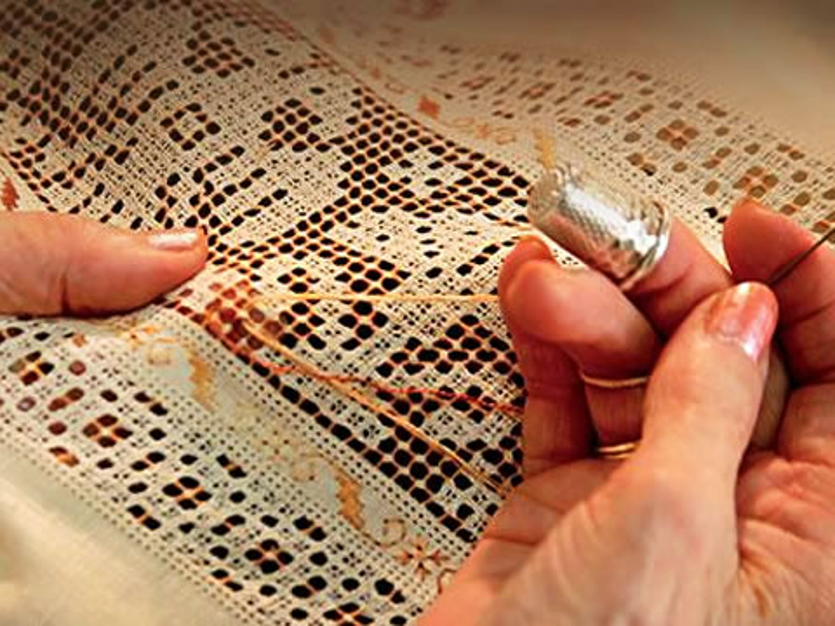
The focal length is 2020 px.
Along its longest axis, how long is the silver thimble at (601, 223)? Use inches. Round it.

1 inch

